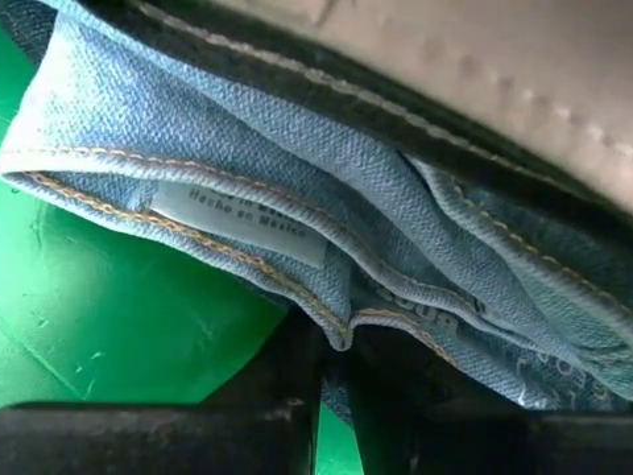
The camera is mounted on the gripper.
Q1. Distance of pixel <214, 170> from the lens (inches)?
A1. 2.7 in

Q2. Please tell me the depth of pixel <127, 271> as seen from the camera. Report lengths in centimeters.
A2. 8.9 cm

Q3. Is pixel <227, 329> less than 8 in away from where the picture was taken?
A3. yep

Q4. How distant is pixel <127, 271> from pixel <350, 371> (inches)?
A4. 2.0 in

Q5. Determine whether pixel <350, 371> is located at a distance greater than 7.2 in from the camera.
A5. nope

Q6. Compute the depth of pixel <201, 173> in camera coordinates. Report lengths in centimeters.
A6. 6.9 cm

